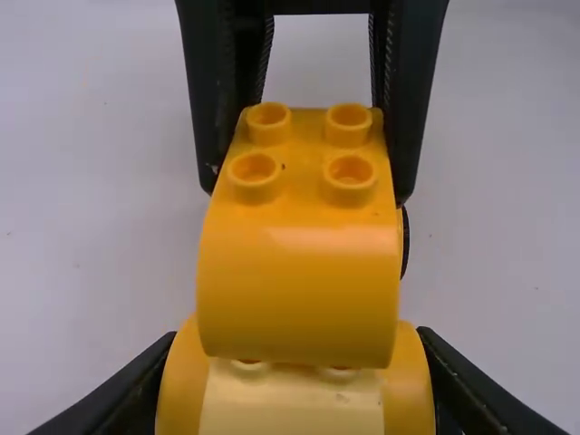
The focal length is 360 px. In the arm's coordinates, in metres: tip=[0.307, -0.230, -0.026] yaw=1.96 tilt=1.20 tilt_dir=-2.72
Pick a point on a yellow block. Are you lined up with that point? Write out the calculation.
Yellow block: pixel (299, 267)
Spot straight below the gripper: (299, 349)
Error right in the image ≈ 0.004 m
Error up in the image ≈ -0.004 m
Image right, in the arm's axes = (cos(yaw), sin(yaw)) = (cos(1.96), sin(1.96)) = (-0.379, 0.925)
Image up, in the arm's axes = (-sin(yaw), cos(yaw)) = (-0.925, -0.379)
Move = error right × image right + error up × image up = 0.004 × (-0.379, 0.925) + (-0.004) × (-0.925, -0.379) = (0.002, 0.005) m
Goal = tip + move = (0.307, -0.230) + (0.002, 0.005) = (0.309, -0.225) m
Length of the move = √(0.002² + 0.005²) = 0.005 m
Lined up (within 0.02 m)? 0.005 < 0.02, so yes
